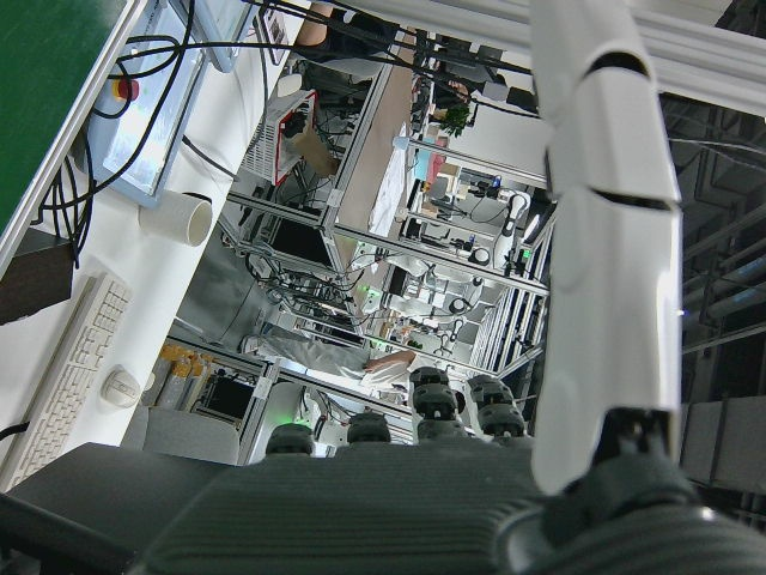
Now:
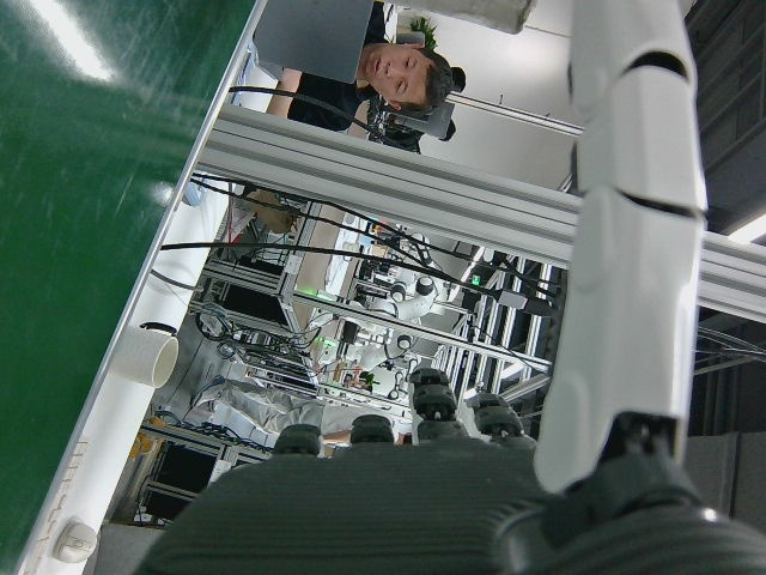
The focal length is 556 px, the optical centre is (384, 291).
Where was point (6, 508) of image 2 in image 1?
[25, 96]
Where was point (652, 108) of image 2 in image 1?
moved
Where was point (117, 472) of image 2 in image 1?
[160, 338]
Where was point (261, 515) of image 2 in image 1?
on the gripper
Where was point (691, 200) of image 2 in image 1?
moved
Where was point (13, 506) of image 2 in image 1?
[31, 100]
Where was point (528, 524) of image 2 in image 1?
on the gripper
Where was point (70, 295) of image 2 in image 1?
out of view
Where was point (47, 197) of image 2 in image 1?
out of view
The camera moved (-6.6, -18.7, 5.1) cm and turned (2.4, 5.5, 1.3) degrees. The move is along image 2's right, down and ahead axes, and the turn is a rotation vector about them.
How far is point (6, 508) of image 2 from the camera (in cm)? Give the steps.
Same point in image 1: (25, 96)
Lens distortion: small
Without the rotation = (25, 96) rotated by (-2.4, -5.5, -1.3) degrees = (-54, 118)
Parallax in y = 118 - 508 = -390 px
Pixels from centre = 118 - 291 = -173 px
Depth = (focal length × move down - pixels from centre × move ahead) / parallax = (556 × (-18.7) - (-173) × 5.1) / (-390) = (-10397.2 - (-882.3)) / (-390) = -9514.9 / (-390) = 24.4 cm
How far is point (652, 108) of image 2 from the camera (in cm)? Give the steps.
Same point in image 1: it moved, so can't triangulate
Depth ≈ 9.4 cm
